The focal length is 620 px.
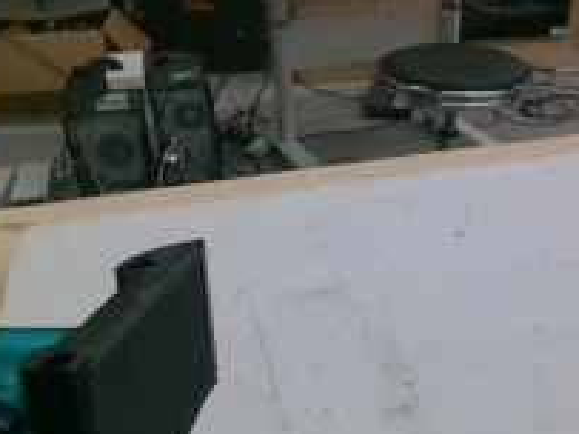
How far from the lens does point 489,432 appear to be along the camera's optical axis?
0.260 m

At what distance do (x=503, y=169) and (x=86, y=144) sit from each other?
119.4 cm

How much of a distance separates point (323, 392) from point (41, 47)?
7.712 ft

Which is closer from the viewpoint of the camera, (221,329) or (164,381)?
(164,381)

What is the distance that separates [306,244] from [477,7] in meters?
2.602

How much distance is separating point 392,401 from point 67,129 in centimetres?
133.4

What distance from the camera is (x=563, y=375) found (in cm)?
28.4

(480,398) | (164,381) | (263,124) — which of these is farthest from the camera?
(263,124)

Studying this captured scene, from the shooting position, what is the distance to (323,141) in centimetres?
217.0

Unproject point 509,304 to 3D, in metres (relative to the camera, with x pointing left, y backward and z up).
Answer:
(-0.124, -0.335, -0.049)

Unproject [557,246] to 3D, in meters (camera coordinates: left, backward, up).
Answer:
(-0.174, -0.381, -0.019)

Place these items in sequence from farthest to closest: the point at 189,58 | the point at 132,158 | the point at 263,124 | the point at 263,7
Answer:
1. the point at 263,7
2. the point at 263,124
3. the point at 189,58
4. the point at 132,158

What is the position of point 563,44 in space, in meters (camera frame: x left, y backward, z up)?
(-1.287, -2.797, 0.818)

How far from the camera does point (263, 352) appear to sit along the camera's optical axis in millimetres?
319

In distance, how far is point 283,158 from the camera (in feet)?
6.541

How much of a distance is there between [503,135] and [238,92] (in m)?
1.097

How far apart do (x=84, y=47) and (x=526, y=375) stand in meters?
2.350

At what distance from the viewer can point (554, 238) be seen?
390 millimetres

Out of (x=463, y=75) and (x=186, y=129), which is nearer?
(x=463, y=75)

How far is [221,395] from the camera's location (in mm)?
296

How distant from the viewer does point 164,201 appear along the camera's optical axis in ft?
1.581

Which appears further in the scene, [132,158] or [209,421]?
[132,158]

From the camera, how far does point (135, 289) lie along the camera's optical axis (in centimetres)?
8.6
